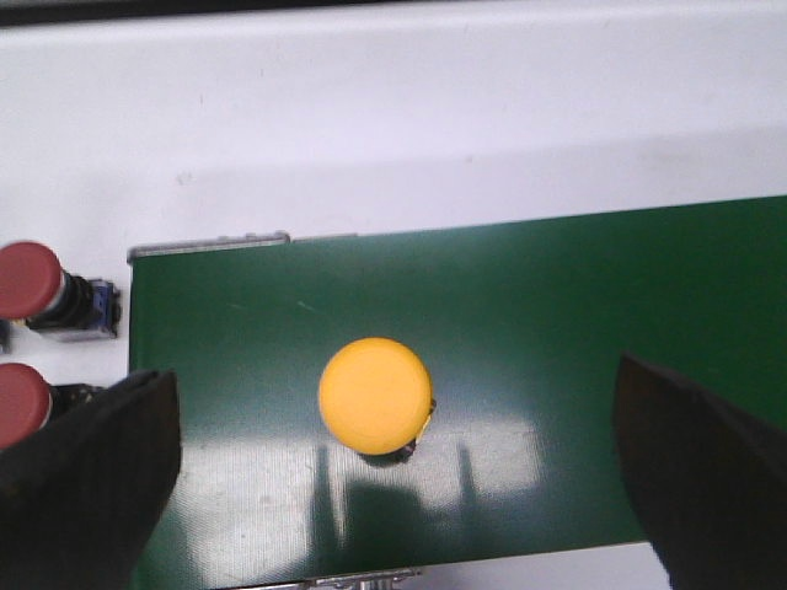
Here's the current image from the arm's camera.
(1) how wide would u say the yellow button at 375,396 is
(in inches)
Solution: I'd estimate 1.4 inches.
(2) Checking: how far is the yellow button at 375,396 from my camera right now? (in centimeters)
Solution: It's roughly 18.6 centimeters from the lens.
